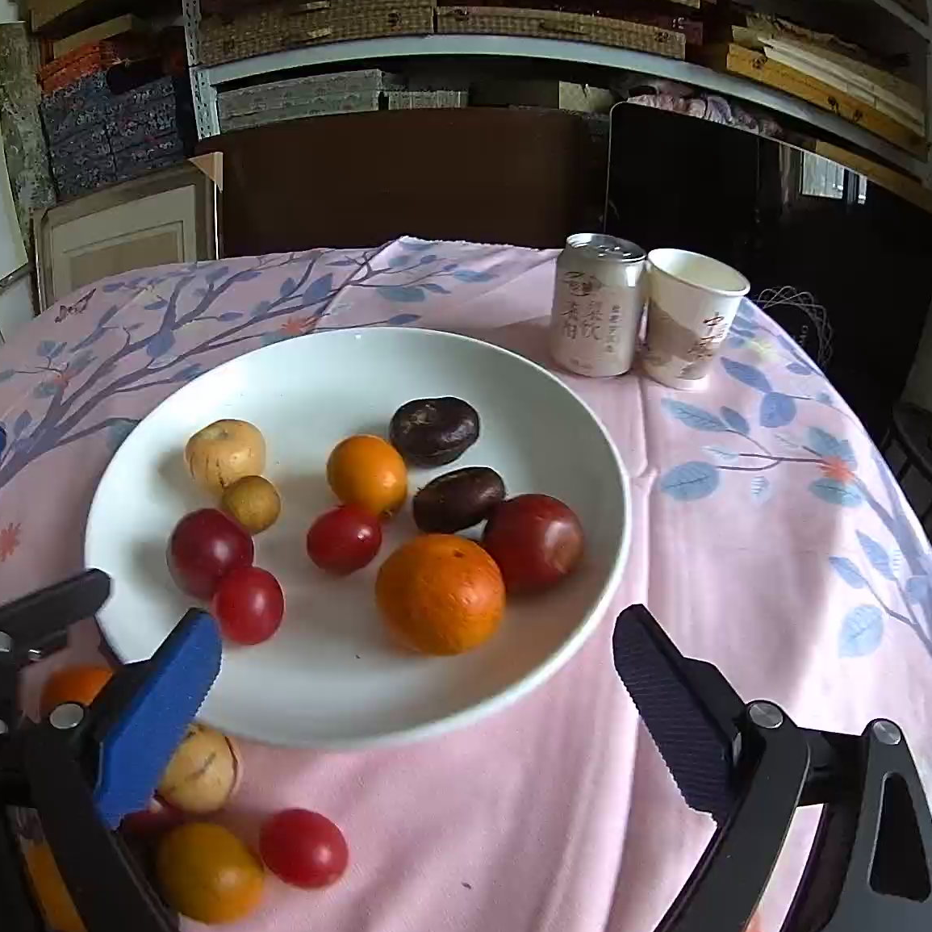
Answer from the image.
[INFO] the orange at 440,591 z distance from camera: 16.2 centimetres.
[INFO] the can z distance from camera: 29.4 centimetres.
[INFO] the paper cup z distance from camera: 26.1 centimetres.
